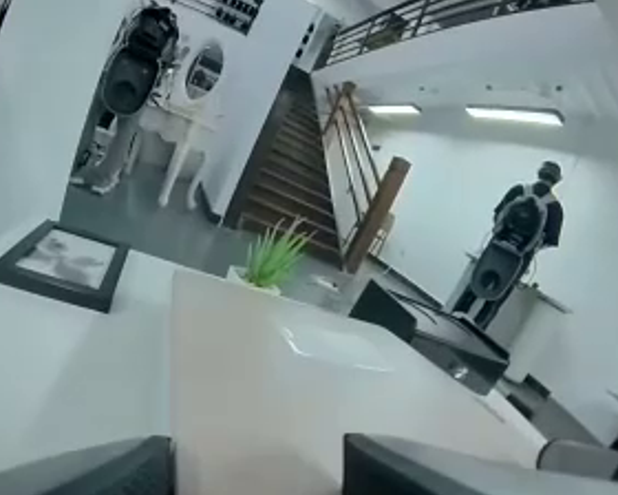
Input: how far away is the point at (16, 169) from the camera in this shot
Report lengths in centimeters. Roughly is fine. Spell it out.
Output: Sixty-eight centimetres
Input: the depth at the point at (550, 89)? Report lengths in centimeters. Roughly is fine. Spell it out.
Output: Three hundred one centimetres
Input: For the log: distance between the point at (486, 102) and the point at (550, 89)? Report lengths in centimeters. Roughly is fine. Spell it out.
Output: Eighty-nine centimetres
